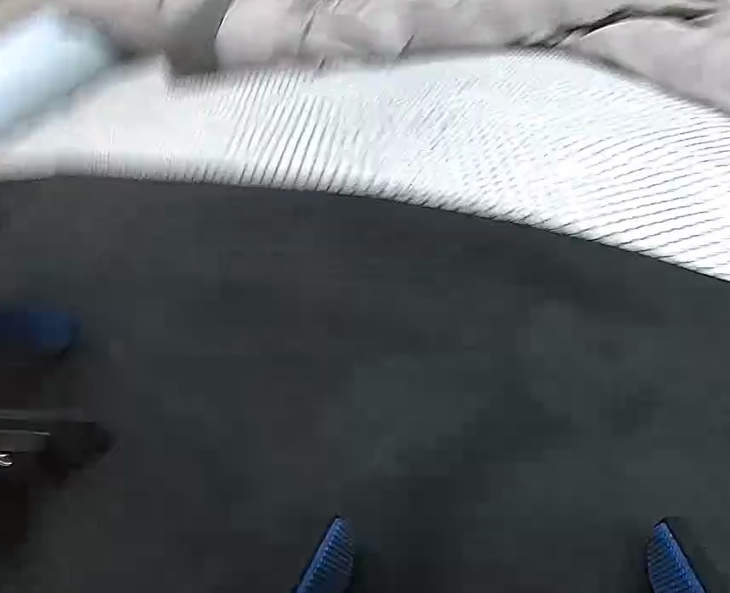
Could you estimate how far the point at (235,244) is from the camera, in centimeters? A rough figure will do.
23 centimeters.
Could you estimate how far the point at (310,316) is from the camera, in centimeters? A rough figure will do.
Approximately 19 centimeters.
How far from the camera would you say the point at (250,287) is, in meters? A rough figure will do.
Roughly 0.20 meters from the viewpoint.
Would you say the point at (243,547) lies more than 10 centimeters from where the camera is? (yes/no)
yes
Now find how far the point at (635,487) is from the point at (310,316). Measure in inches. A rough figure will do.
Approximately 5 inches.
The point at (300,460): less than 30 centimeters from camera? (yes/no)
yes
